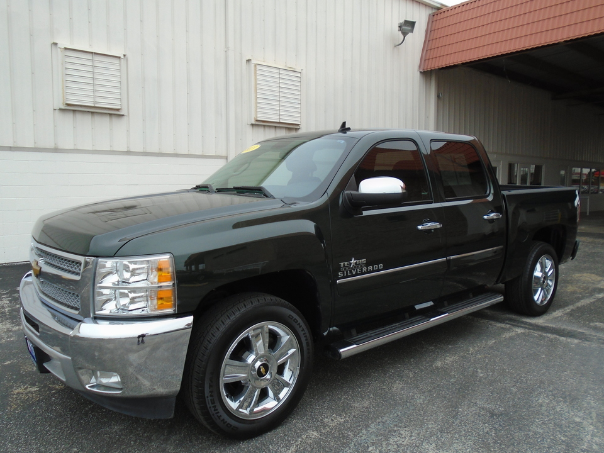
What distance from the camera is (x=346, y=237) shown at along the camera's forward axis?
293 centimetres

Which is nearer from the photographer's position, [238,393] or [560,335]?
[238,393]

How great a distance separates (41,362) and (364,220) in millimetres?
2112

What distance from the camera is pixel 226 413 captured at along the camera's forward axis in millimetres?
2396

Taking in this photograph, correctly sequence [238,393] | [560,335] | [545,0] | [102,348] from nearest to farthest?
[102,348]
[238,393]
[560,335]
[545,0]

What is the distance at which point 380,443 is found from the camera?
8.18ft

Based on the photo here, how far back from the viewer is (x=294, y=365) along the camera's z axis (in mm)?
2672

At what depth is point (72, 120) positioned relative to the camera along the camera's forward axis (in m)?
7.52

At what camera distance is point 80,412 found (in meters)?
2.82

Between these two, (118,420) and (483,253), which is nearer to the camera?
(118,420)

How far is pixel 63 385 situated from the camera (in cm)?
318

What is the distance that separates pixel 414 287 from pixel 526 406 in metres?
1.05

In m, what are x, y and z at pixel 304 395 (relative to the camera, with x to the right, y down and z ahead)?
(0.01, 1.15, 3.06)

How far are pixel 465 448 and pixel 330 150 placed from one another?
2.06 m

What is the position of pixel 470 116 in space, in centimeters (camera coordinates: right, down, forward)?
(571, -373, 1525)

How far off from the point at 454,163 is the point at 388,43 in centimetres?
925

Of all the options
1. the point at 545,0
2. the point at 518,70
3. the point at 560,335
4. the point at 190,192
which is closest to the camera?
the point at 190,192

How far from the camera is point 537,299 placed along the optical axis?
471cm

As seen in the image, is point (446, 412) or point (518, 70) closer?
point (446, 412)

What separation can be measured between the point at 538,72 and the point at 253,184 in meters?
16.5

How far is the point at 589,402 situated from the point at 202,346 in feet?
8.30

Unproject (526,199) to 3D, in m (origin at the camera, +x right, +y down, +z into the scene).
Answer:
(2.20, -0.26, 4.42)

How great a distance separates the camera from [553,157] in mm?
19797
